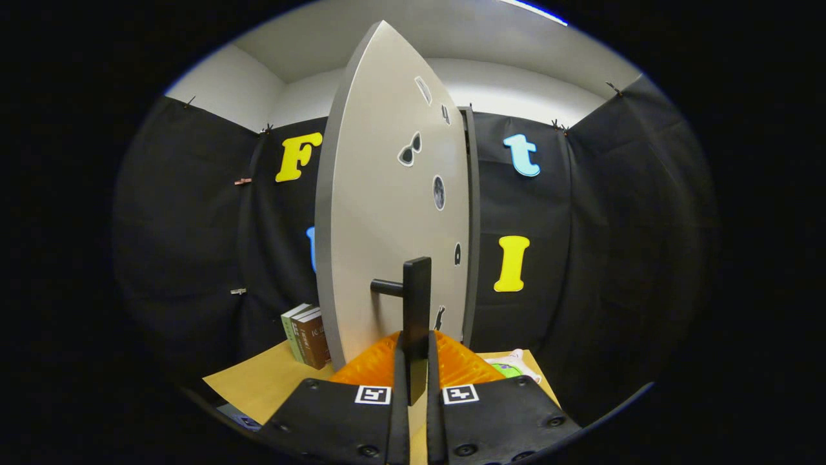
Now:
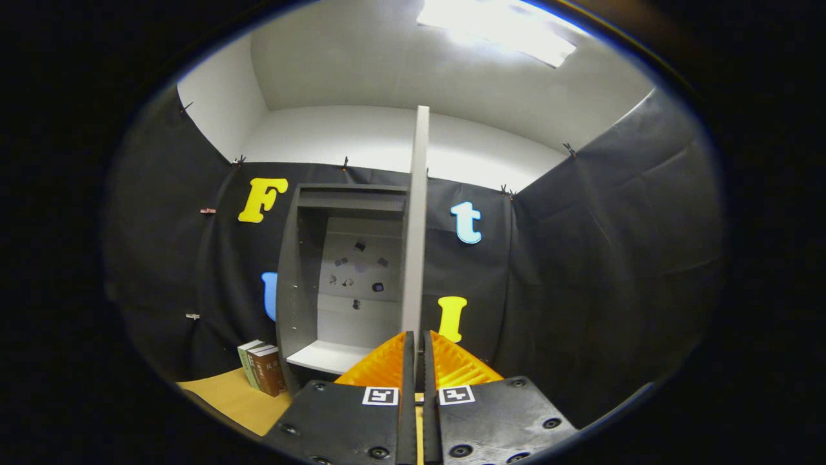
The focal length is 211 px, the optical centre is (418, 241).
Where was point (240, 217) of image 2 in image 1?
[277, 178]
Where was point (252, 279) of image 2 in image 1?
[297, 238]
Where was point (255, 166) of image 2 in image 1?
[285, 129]
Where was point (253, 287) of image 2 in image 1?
[298, 245]
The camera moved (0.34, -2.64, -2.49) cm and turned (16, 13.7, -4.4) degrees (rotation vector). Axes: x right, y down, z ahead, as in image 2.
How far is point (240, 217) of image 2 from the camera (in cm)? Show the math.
Same point in image 1: (277, 178)
Lens distortion: too large to triangulate
Depth ~ 67.0 cm
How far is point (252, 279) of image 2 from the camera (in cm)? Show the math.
Same point in image 1: (297, 238)
Lens distortion: too large to triangulate
Depth ~ 63.0 cm
